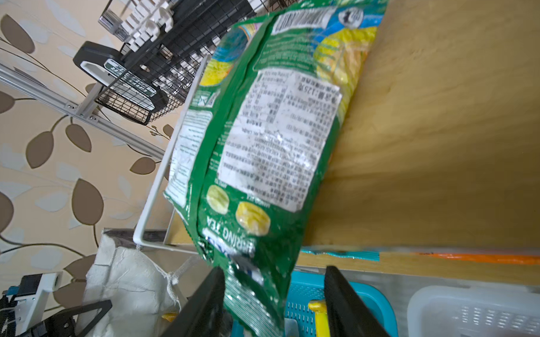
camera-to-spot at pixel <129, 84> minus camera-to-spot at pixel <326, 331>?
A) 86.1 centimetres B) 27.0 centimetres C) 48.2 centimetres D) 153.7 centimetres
B)
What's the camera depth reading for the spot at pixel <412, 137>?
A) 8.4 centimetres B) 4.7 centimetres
A)
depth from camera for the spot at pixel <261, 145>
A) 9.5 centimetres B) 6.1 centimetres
A)
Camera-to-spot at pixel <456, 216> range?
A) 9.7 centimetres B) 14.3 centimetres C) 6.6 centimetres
C)
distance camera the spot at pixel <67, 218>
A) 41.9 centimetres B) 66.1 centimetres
B)
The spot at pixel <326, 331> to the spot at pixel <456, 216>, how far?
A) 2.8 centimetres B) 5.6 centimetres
B)
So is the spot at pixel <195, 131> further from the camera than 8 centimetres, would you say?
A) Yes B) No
A)
